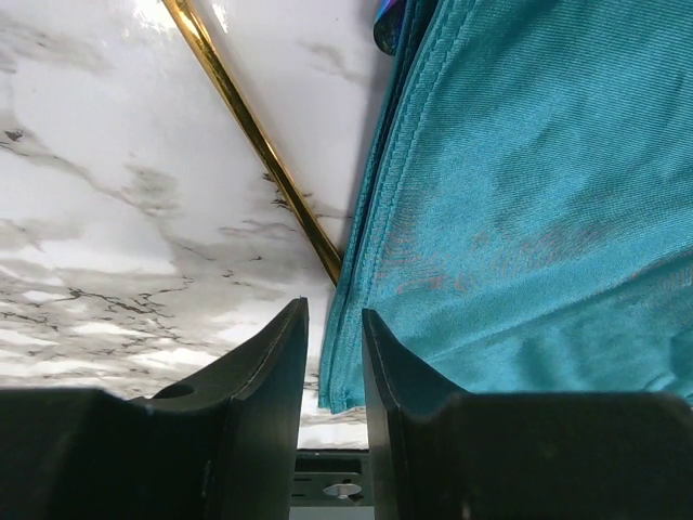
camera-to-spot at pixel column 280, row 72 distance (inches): 4.0
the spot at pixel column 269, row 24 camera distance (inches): 3.7
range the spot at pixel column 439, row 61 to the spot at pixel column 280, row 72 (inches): 1.5
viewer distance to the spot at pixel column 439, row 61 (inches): 3.7
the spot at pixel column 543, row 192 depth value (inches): 5.1
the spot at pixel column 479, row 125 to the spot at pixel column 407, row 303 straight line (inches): 3.1
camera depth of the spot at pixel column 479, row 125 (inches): 4.4
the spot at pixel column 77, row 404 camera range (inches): 1.3
